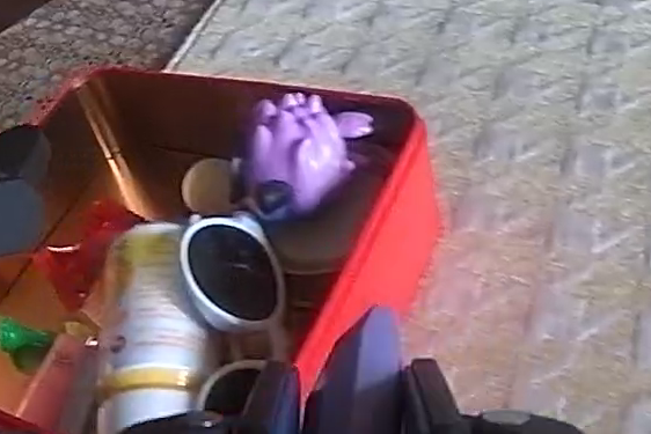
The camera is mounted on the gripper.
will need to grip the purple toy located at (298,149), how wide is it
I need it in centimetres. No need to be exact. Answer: about 4 cm
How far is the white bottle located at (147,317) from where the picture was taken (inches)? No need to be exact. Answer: about 12 in
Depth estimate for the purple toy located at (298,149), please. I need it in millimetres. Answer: about 325 mm
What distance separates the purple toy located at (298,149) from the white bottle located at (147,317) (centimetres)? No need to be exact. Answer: about 8 cm
